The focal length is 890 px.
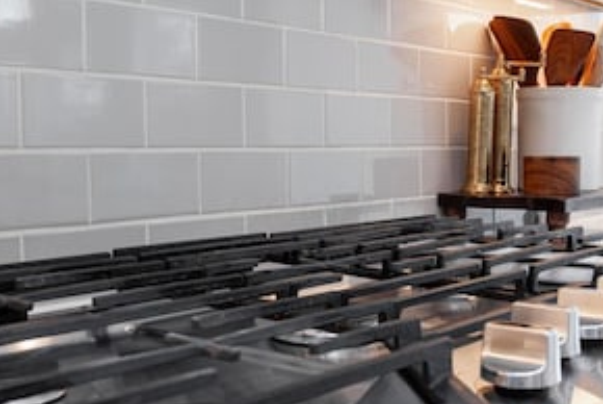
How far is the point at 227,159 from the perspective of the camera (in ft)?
3.96

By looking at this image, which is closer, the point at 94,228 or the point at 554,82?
the point at 94,228

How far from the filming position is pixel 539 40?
1.77 metres

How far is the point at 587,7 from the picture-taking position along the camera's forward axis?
2.00m

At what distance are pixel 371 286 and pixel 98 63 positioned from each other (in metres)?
0.48

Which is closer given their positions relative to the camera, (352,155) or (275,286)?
(275,286)

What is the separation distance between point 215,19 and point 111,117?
0.70 ft

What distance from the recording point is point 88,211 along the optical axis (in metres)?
1.04

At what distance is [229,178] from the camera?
121 cm

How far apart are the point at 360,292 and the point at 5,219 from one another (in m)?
0.44

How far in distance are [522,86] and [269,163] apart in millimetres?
642

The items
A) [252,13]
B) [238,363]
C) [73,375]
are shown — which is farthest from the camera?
[252,13]

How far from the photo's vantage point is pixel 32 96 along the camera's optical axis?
984 millimetres

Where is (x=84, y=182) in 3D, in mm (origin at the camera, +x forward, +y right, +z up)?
(1034, -247, 22)

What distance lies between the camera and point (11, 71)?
3.17 feet

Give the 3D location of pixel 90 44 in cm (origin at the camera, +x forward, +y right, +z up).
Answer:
(104, -24, 18)

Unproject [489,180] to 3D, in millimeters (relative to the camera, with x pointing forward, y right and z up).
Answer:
(1580, 338, 39)

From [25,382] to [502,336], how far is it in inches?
12.1

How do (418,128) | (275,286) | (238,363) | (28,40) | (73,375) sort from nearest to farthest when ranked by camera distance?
(73,375)
(238,363)
(275,286)
(28,40)
(418,128)

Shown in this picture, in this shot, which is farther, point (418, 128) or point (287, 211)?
point (418, 128)

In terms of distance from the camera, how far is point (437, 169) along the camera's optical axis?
1.61 meters

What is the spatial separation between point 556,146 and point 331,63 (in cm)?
47

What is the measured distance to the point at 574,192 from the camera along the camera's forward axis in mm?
1531
